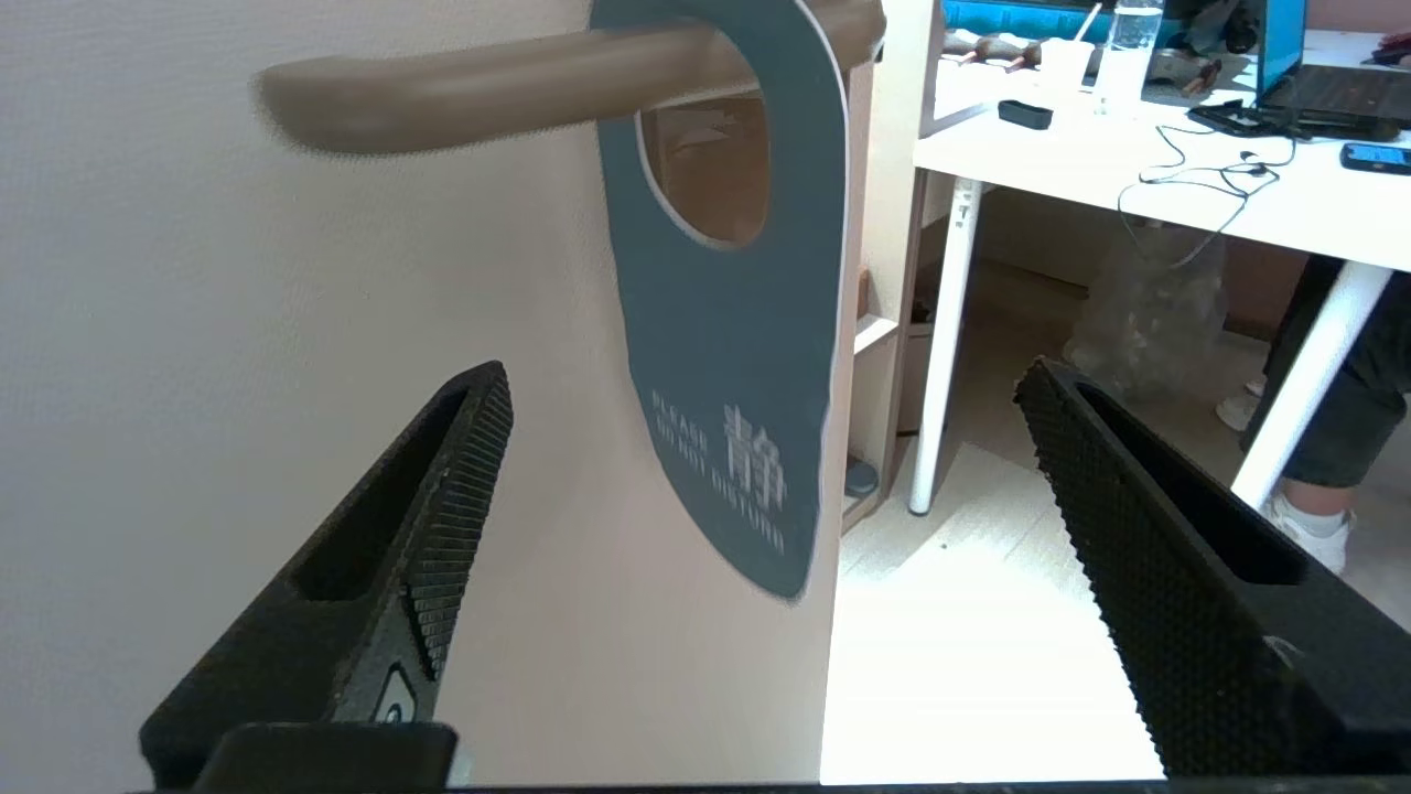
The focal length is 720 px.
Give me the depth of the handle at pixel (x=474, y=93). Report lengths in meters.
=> About 0.130 m.
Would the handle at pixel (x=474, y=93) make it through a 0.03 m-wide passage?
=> Yes
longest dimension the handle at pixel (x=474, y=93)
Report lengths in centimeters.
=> around 9.1 cm
